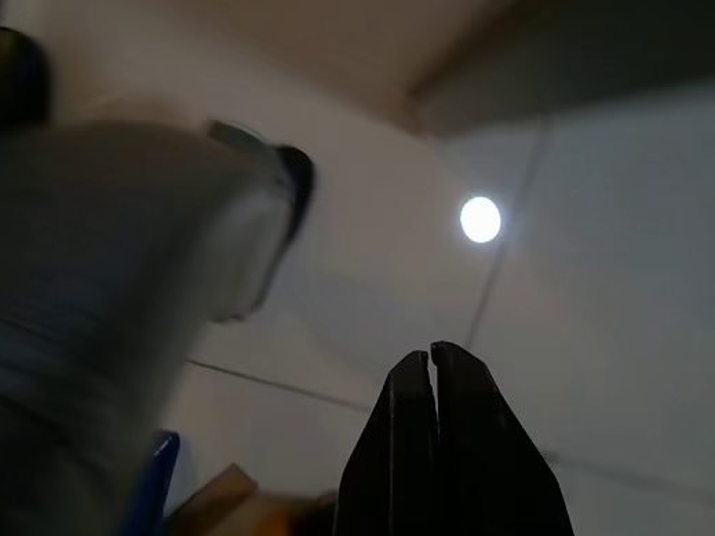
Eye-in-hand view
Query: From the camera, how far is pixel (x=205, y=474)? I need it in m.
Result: 0.692 m
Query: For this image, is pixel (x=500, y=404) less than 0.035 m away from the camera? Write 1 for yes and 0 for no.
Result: 0
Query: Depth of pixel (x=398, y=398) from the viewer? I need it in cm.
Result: 8.4 cm
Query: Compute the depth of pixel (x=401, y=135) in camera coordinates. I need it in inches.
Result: 24.4 in
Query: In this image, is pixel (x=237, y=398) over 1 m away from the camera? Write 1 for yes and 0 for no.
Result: 0
